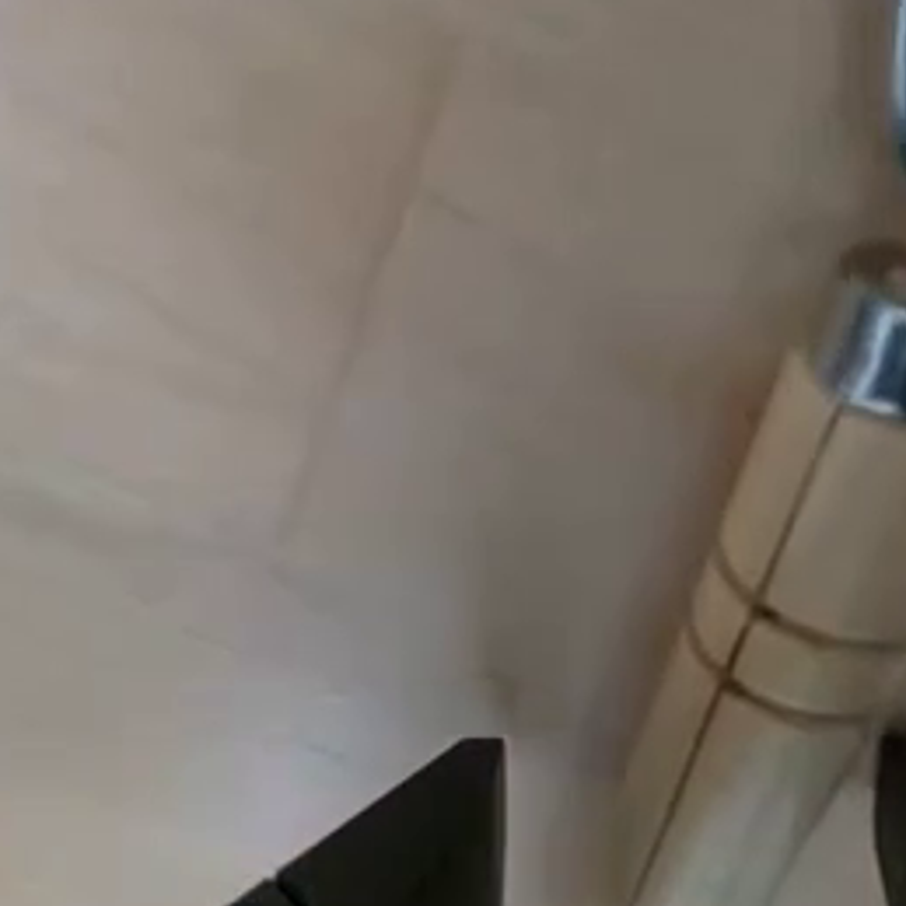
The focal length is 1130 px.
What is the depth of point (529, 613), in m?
0.10
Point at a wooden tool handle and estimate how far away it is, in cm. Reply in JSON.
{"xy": [862, 491], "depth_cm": 7.3}
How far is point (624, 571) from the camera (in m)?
0.10
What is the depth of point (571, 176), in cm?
7.4
